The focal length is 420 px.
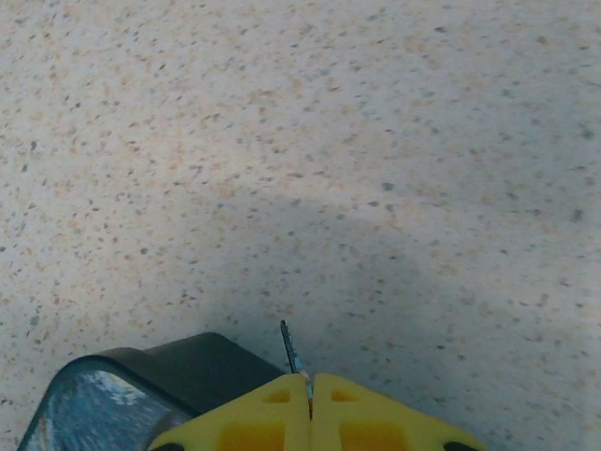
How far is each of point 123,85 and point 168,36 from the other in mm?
31

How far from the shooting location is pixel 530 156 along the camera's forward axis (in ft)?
0.538

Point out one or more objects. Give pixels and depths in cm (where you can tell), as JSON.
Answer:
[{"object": "key", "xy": [291, 348]}, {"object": "painted night-sky box", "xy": [122, 392], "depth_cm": 10.3}]

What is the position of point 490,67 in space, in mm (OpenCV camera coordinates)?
(77, -64, 171)

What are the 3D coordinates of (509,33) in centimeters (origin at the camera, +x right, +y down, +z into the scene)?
(8.5, -7.8, 17.2)

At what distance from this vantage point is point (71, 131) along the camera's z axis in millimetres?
203

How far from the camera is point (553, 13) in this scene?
17.0cm

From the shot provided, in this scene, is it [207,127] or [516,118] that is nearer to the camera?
[516,118]

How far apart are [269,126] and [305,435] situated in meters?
0.142

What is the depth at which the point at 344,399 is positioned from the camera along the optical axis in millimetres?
79

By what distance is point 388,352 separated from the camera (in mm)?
164

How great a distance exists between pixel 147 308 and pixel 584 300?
0.577ft

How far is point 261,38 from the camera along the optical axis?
0.627 feet

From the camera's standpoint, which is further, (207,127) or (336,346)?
(207,127)

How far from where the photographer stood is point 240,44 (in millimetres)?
192

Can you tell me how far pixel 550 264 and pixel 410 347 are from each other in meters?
0.062

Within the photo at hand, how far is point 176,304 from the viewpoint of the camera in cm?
18.2

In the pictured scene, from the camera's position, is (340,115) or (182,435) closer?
(182,435)
